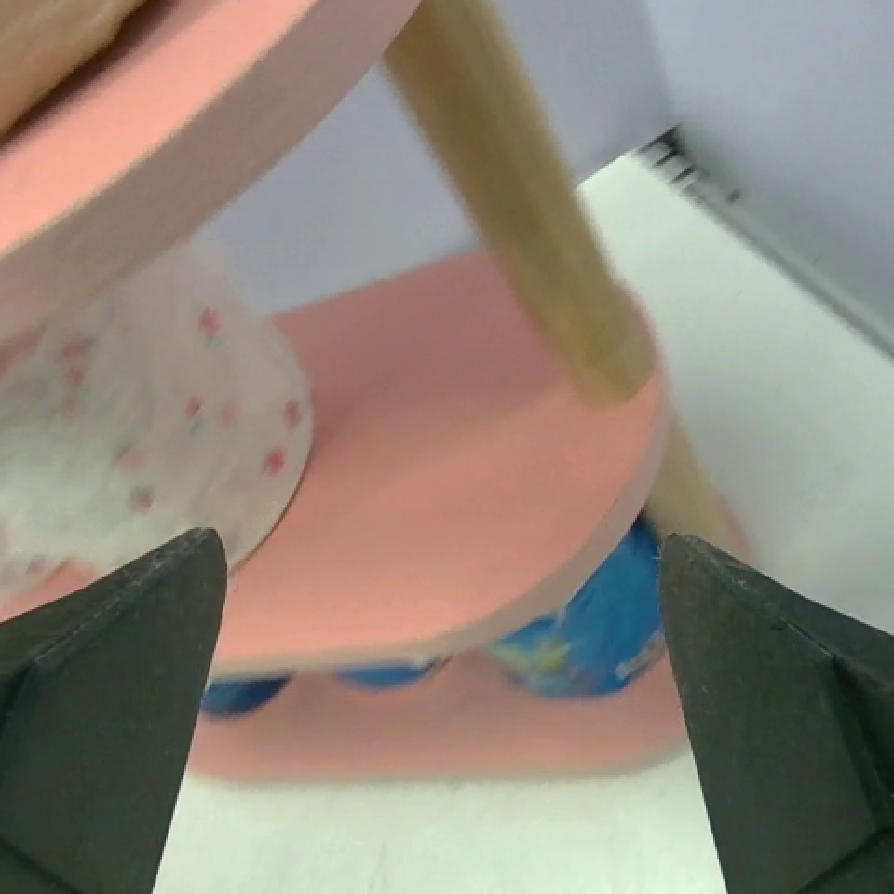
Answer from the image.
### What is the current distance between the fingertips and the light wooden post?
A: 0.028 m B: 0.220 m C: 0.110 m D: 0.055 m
C

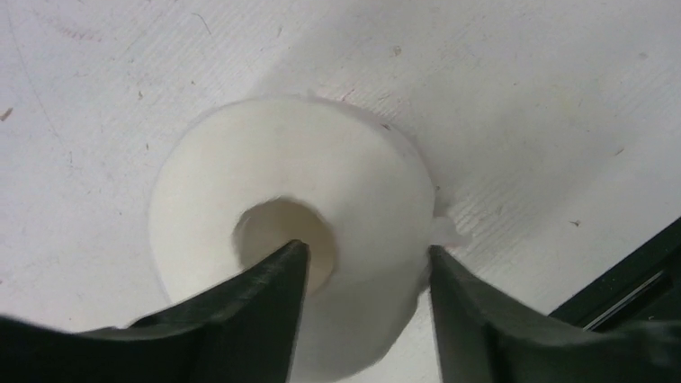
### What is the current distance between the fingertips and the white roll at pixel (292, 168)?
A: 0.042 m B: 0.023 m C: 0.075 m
A

